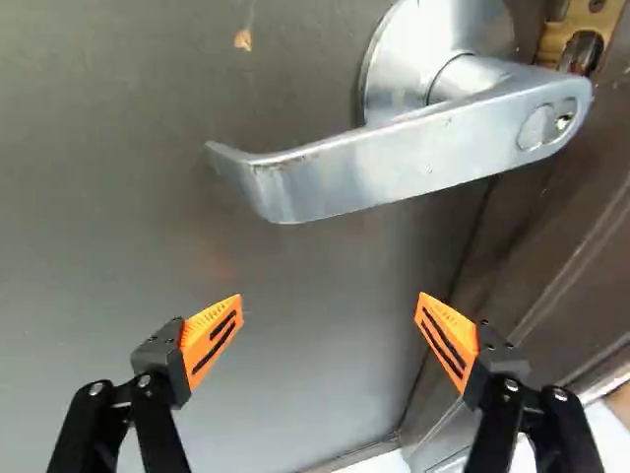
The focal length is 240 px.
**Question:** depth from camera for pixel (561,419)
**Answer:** 87 mm

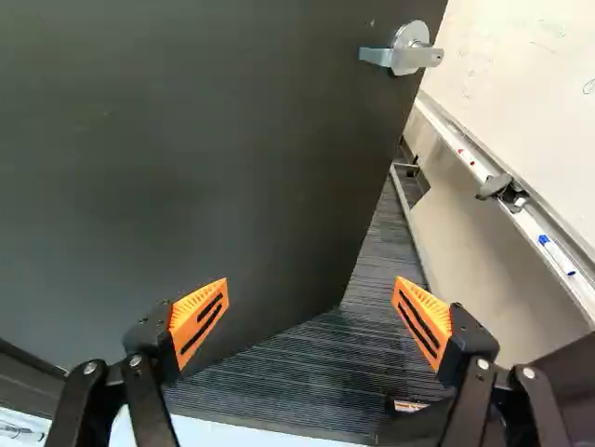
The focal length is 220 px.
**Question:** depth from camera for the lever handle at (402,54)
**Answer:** 343 mm

